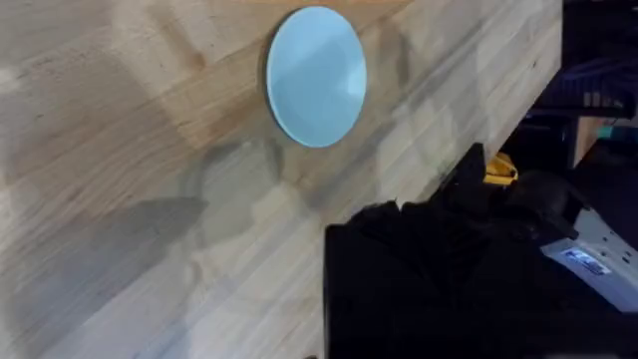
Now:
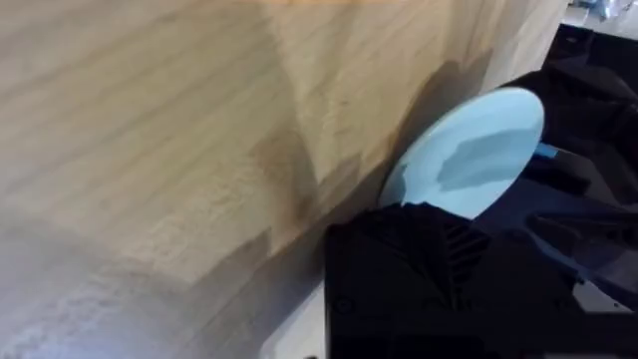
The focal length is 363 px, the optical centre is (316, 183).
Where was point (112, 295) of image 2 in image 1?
[85, 54]
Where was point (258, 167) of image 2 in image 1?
[152, 18]
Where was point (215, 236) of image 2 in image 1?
[135, 49]
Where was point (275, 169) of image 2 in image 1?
[166, 24]
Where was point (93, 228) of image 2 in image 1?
[71, 18]
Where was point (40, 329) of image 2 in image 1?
[57, 53]
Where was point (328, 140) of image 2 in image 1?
[204, 18]
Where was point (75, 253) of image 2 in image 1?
[66, 26]
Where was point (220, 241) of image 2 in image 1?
[140, 54]
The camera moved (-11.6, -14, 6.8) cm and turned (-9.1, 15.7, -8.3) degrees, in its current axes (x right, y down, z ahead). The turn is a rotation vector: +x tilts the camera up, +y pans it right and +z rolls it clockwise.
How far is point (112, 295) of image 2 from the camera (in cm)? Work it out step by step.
In image 1: (85, 54)
Lens distortion: small
With the camera's turn undone = (85, 54) rotated by (9.1, -15.7, 8.3) degrees = (-88, -117)
Shift in y = -117 − 295 = -412 px
Pixels from centre = -117 − 183 = -300 px
Depth = (focal length × move down − pixels from centre × move ahead) ÷ shift = (363 × (-14) − (-300) × 6.8) ÷ (-412) = (-5082 − (-2040)) ÷ (-412) = -3042 ÷ (-412) = 7.4 cm
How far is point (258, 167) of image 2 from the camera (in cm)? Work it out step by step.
In image 1: (152, 18)
Lens distortion: small
With the camera's turn undone = (152, 18) rotated by (9.1, -15.7, 8.3) degrees = (24, -138)
Shift in y = -138 − 167 = -305 px
Pixels from centre = -138 − 183 = -321 px
Depth = (focal length × move down − pixels from centre × move ahead) ÷ shift = (363 × (-14) − (-321) × 6.8) ÷ (-305) = (-5082 − (-2182.8)) ÷ (-305) = -2899.2 ÷ (-305) = 9.5 cm
